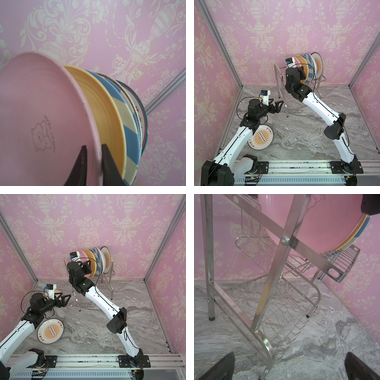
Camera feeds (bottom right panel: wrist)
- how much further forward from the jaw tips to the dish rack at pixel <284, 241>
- It's 0.073 meters.
